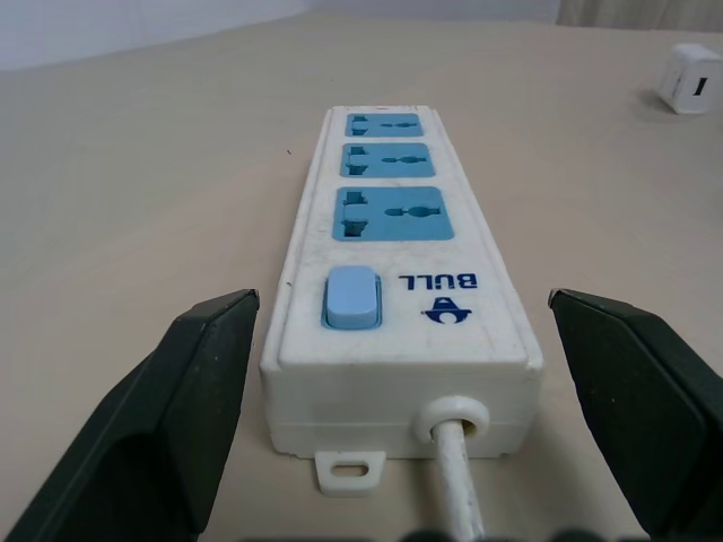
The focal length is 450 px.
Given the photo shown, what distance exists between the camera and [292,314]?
96 mm

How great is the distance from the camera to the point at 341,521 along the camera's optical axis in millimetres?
93

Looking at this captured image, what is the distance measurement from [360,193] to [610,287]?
9.2 cm

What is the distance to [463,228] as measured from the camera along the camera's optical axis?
125 millimetres

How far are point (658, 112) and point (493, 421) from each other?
0.305 metres

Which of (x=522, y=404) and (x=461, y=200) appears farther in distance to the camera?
(x=461, y=200)

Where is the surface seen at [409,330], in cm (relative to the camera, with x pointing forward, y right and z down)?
(9.3, 1.0, 1.2)

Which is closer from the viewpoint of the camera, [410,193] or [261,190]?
[410,193]

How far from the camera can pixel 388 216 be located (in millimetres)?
132

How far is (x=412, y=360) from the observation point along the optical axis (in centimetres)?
8.7

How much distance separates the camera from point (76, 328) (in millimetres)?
140

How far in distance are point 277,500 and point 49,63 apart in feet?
1.754

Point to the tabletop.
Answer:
[136, 169]

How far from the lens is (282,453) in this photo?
0.350 ft

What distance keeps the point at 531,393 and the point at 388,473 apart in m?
0.038

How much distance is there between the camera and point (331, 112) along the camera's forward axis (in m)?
0.212

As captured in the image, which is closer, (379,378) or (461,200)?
(379,378)

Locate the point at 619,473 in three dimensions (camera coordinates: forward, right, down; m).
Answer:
(0.076, 0.045, 0.035)
